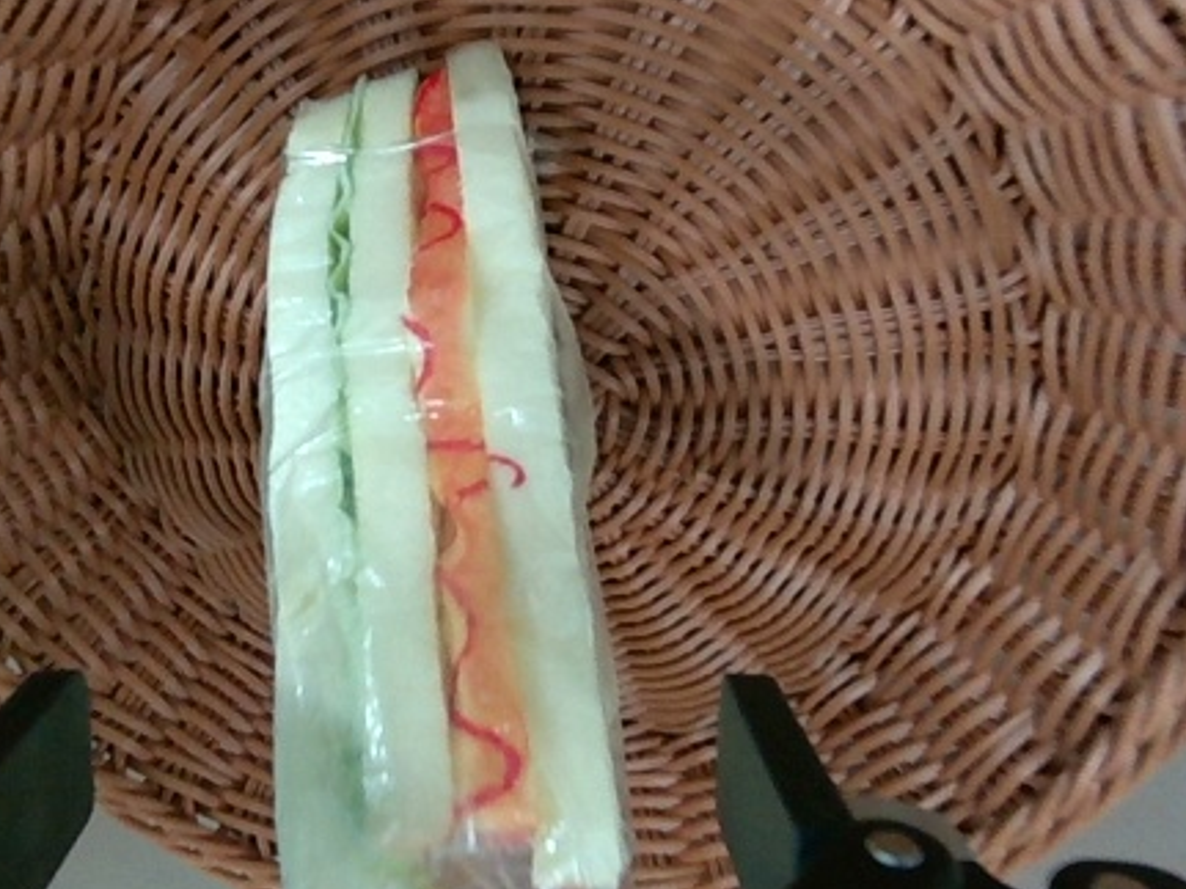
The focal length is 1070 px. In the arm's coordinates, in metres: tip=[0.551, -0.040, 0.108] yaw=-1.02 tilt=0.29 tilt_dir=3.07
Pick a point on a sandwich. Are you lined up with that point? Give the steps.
Sandwich: pixel (433, 554)
Spot straight below the gripper: (412, 689)
Gap right in the picture ≈ 0.002 m
Gap up in the picture ≈ 0.020 m
Picture right, in the arm's axes = (cos(yaw), sin(yaw)) = (cos(-1.02), sin(-1.02)) = (0.523, -0.852)
Picture up, in the arm's axes = (-sin(yaw), cos(yaw)) = (0.852, 0.523)
Move = gap right × picture right + gap up × picture up = 0.002 × (0.523, -0.852) + 0.020 × (0.852, 0.523) = (0.018, 0.009) m
Goal = tip + move = (0.551, -0.040) + (0.018, 0.009) = (0.569, -0.031) m
Length of the move = √(0.018² + 0.009²) = 0.02012 m
Lined up (within 0.02 m)? 0.02012 ≥ 0.02, so no
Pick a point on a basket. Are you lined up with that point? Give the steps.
Basket: pixel (925, 224)
Spot straight below the gripper: (412, 689)
Gap right in the picture ≈ 0.086 m
Gap up in the picture ≈ 0.049 m
Picture right, in the arm's axes = (cos(yaw), sin(yaw)) = (cos(-1.02), sin(-1.02)) = (0.523, -0.852)
Picture up, in the arm's axes = (-sin(yaw), cos(yaw)) = (0.852, 0.523)
Move = gap right × picture right + gap up × picture up = 0.086 × (0.523, -0.852) + 0.049 × (0.852, 0.523) = (0.087, -0.048) m
Goal = tip + move = (0.551, -0.040) + (0.087, -0.048) = (0.638, -0.088) m
Length of the move = √(0.087² + (-0.048)²) = 0.099 m
Lined up (within 0.02 m)? 0.099 ≥ 0.02, so no
